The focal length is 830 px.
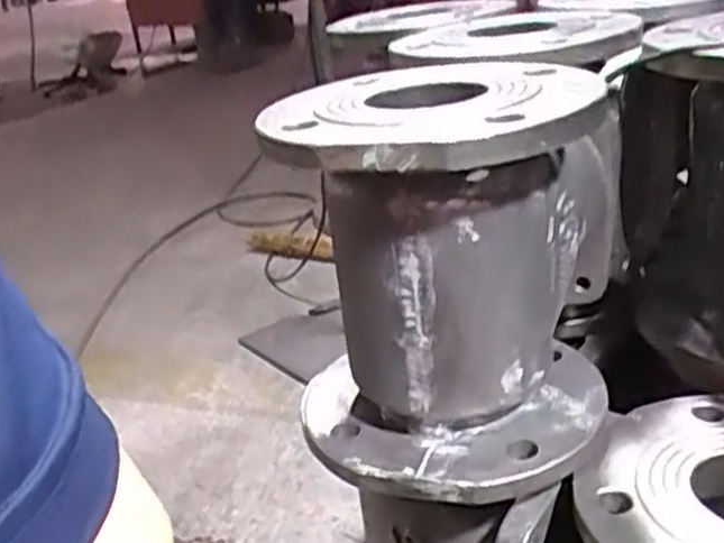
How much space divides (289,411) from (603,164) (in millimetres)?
907

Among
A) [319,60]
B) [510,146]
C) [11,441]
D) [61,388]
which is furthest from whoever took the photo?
[319,60]

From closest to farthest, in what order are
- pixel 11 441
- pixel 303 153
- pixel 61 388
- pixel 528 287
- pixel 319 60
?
pixel 11 441 → pixel 61 388 → pixel 303 153 → pixel 528 287 → pixel 319 60

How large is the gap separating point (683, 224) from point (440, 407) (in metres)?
0.285

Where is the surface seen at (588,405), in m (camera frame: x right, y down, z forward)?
(0.130, 0.077, 0.481)

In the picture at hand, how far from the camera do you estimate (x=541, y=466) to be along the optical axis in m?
0.437

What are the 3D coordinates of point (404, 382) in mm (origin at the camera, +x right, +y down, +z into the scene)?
(23, 60, 449)

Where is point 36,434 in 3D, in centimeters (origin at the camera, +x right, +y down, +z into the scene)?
(-8.4, 4.2, 21.1)

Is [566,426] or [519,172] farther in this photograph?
[566,426]

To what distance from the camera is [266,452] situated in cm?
120.2

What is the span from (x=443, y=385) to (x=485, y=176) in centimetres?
11.5

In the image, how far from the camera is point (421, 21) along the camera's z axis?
0.449 metres

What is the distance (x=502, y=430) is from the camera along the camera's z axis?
0.470 metres

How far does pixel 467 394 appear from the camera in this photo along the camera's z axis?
17.54 inches

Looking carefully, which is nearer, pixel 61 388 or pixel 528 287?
pixel 61 388

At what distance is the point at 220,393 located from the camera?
1350 mm

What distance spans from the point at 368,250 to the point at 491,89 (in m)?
0.101

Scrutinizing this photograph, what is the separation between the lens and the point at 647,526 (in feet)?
1.338

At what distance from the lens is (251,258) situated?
1.791 meters

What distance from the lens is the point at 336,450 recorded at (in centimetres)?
46.8

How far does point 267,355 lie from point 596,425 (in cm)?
97.7

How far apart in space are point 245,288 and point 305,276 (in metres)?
0.137

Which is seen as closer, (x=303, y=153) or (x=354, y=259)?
(x=303, y=153)
